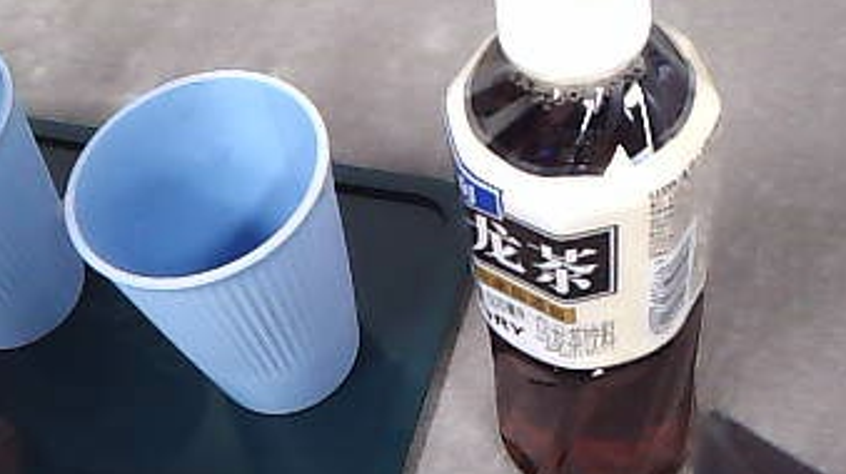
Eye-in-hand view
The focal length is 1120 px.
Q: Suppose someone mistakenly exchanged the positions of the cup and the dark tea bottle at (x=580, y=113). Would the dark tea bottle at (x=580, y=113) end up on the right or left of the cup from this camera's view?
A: left
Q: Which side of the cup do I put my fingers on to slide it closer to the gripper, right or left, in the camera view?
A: left
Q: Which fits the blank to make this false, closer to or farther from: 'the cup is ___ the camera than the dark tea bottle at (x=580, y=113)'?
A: closer to
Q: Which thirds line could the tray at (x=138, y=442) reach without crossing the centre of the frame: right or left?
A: left
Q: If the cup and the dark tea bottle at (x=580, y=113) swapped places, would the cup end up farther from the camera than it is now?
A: no
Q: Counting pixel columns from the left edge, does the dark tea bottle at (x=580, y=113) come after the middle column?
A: yes
